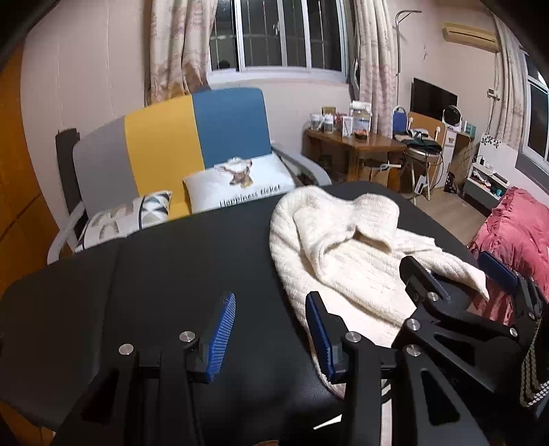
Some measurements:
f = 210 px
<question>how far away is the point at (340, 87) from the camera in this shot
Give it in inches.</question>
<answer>approximately 53.4 inches</answer>
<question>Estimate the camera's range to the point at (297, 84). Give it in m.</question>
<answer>approximately 1.258 metres</answer>
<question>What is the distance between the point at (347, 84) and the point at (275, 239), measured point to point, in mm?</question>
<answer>approximately 1697 millimetres</answer>
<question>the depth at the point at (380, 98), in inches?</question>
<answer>approximately 49.0 inches</answer>
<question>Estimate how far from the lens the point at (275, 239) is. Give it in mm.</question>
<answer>approximately 467 millimetres</answer>
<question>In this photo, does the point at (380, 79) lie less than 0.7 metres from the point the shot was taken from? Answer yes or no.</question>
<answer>no</answer>
